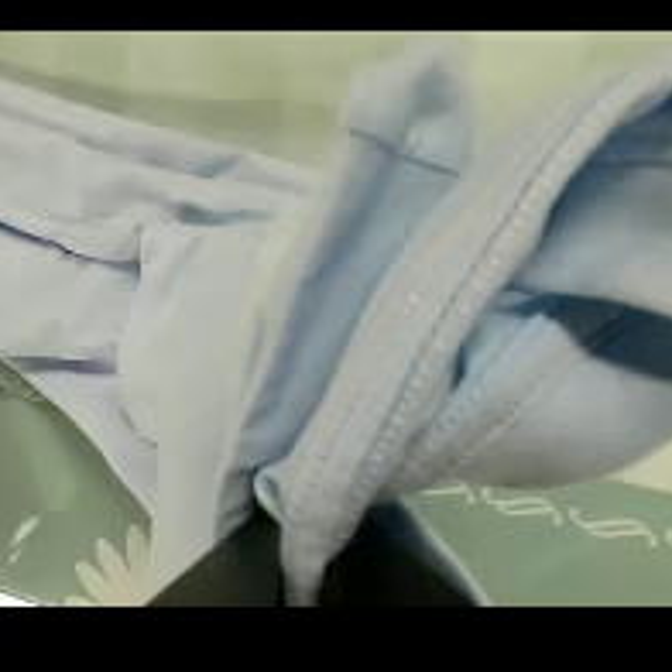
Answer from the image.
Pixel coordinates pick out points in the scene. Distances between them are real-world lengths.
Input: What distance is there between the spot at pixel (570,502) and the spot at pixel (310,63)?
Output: 20.9 centimeters
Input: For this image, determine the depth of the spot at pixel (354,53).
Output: 32.4 centimeters
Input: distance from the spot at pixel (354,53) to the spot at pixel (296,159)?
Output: 4.8 centimeters
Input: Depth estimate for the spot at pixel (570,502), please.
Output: 31.8 centimeters
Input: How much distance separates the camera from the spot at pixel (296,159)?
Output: 33.5 centimeters
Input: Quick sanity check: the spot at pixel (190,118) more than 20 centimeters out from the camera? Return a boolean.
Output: true
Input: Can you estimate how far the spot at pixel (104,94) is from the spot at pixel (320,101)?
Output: 11.0 centimeters
